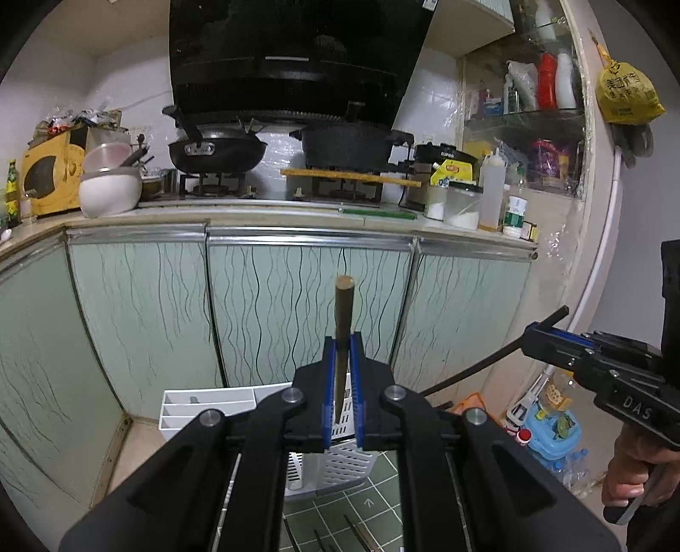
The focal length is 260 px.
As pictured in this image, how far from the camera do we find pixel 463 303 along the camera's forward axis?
63.2cm

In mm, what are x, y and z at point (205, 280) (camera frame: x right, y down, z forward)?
(-285, -1, 504)

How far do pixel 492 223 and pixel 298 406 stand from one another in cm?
75.8

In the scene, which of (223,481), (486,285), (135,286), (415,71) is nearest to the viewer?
(223,481)

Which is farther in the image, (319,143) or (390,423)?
(319,143)

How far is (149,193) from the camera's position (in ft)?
1.939

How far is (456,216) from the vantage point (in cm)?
61.7

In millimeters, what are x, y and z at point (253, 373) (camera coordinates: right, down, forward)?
(-222, 236, 617)

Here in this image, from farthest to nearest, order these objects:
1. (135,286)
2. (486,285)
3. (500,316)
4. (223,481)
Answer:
(500,316)
(486,285)
(135,286)
(223,481)

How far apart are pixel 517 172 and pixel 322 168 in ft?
1.942

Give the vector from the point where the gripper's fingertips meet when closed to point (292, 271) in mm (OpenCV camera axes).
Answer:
(-98, -55, 405)

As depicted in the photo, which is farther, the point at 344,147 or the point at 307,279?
the point at 344,147

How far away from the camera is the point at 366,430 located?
0.066 metres

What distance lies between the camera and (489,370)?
792mm

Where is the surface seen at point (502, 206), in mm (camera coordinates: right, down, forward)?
(506, -233, 675)

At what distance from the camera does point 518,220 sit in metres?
0.629

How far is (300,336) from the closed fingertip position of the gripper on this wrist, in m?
0.485

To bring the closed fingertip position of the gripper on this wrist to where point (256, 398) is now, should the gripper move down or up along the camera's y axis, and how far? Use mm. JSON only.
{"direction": "down", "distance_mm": 92}

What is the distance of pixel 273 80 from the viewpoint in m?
0.702

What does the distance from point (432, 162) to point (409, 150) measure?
23.5 cm

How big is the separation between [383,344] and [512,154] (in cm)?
85.3

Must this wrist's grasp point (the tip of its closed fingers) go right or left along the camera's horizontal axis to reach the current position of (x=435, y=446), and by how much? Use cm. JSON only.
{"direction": "right", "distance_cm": 2.6}

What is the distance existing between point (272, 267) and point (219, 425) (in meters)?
0.479

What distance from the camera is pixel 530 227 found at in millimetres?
624

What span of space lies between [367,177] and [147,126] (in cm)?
100.5

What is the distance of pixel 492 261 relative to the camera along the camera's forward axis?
0.606 meters

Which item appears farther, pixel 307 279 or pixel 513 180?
pixel 513 180
